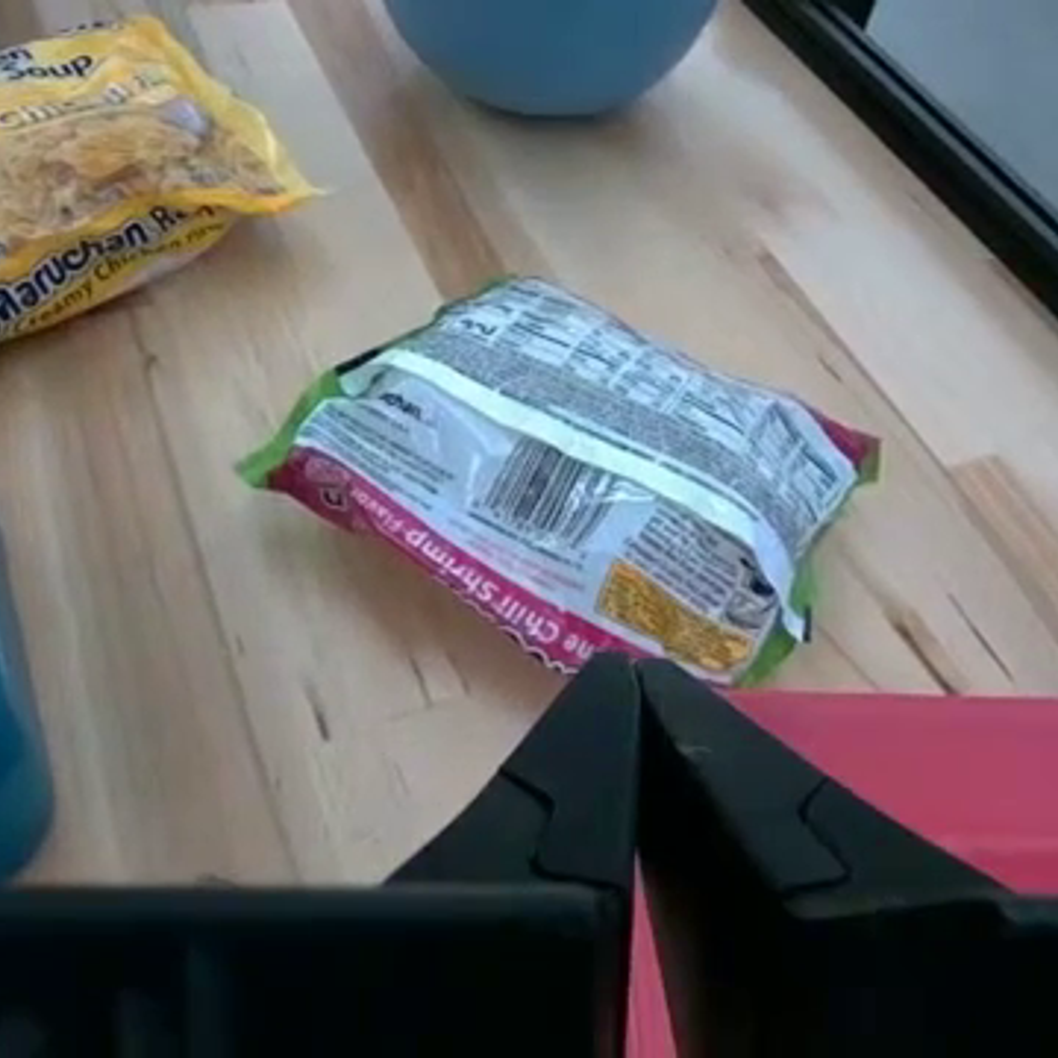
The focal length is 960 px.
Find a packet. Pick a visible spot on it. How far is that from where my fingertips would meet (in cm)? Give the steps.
Where the fingertips would meet: at (638, 696), depth ≈ 10.9 cm
Packet: at (609, 486), depth ≈ 23.7 cm
Forward = object depth - fingertip depth = 23.7 - 10.9 = 12.8 cm
Right of the fingertips ≈ 0.5 cm
Down from the fingertips ≈ -3.0 cm
Straight-line distance = √(forward² + right² + down²) = √(12.8² + 0.5² + (-3.0)²) = 13.2 cm
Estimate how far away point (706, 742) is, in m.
0.080
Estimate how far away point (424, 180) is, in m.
0.365
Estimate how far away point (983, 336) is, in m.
0.357
